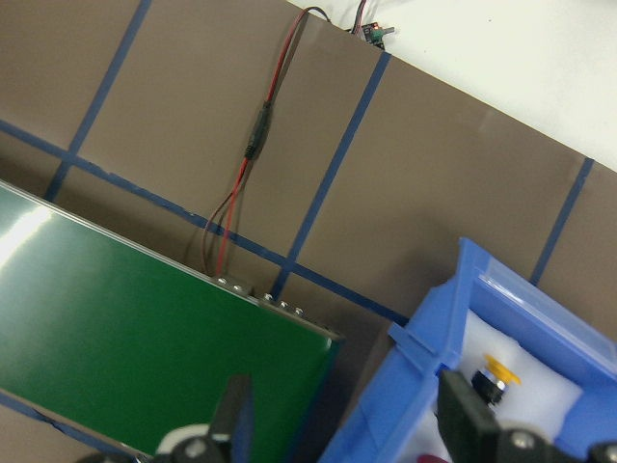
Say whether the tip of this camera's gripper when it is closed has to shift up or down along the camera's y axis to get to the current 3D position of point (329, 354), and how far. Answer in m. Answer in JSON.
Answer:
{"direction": "down", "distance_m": 0.047}

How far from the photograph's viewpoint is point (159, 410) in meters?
0.36

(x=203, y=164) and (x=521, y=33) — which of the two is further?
(x=521, y=33)

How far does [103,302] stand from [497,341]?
368 mm

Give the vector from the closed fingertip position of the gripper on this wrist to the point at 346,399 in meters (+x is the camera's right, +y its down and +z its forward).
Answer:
(0.021, 0.111, 0.285)

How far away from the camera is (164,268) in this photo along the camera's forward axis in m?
0.37

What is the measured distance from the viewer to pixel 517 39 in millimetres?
503

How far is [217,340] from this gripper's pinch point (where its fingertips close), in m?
0.23

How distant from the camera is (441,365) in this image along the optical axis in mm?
328

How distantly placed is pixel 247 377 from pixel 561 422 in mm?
425

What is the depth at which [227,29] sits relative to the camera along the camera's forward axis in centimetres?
43.9

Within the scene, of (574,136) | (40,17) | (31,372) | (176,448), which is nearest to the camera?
(176,448)

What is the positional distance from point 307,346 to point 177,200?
19.0cm

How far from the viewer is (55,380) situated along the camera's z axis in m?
0.36

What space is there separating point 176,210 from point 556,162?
15.28 inches

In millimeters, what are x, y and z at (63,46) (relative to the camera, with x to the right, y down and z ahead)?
(-244, -176, 430)

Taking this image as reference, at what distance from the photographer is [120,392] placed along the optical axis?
14.20 inches

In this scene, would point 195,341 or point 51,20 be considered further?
point 51,20

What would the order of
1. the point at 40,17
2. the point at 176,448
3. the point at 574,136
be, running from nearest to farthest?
the point at 176,448, the point at 40,17, the point at 574,136

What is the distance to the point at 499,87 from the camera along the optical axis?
495 millimetres

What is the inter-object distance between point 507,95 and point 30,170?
499 mm

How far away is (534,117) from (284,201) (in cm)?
29.2

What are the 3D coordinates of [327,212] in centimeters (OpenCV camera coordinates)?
(1.3, -1.6, 44.4)

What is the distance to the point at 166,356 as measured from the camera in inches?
14.35

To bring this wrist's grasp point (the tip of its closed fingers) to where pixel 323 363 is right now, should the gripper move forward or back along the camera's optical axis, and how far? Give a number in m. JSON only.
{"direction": "forward", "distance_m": 0.217}

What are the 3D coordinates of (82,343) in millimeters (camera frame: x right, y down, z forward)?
(-188, 93, 360)

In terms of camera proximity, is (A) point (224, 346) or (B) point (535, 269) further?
(B) point (535, 269)
